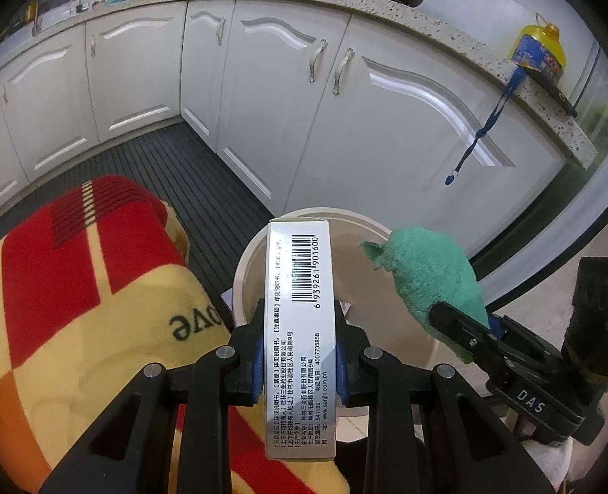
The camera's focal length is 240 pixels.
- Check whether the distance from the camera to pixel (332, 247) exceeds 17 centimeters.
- yes
